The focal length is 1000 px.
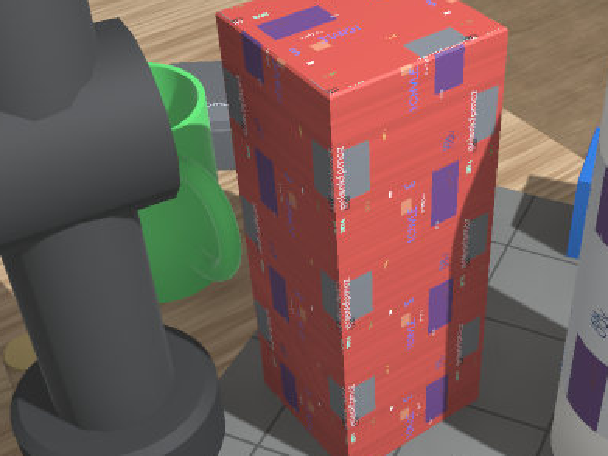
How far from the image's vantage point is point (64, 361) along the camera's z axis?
36.2 centimetres

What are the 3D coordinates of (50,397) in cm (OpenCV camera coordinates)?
(-9.8, 6.6, 40.0)

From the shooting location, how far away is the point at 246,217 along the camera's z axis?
0.38 m

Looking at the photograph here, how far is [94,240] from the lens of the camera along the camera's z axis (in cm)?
33.1

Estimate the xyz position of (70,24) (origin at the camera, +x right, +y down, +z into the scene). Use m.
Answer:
(-0.065, -0.057, 0.295)

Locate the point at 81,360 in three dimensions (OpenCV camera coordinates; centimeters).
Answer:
(-7.8, 4.7, 36.0)

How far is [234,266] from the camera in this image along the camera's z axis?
1.488 feet

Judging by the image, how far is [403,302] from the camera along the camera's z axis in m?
0.36

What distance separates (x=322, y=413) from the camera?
1.303ft

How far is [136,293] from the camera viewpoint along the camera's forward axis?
14.04 inches

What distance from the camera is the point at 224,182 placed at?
1.861ft

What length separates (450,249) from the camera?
35.9 cm
